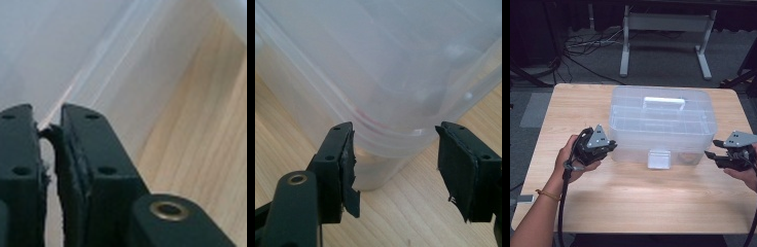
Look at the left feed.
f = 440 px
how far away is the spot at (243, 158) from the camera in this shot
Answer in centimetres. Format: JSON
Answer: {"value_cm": 23.2}
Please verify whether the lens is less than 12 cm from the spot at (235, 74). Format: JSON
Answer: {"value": false}
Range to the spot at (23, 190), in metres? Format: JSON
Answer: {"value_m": 0.081}
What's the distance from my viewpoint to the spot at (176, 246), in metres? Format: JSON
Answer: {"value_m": 0.069}
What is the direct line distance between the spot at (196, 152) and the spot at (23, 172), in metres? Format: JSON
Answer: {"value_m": 0.158}
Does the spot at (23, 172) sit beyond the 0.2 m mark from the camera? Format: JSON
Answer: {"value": false}
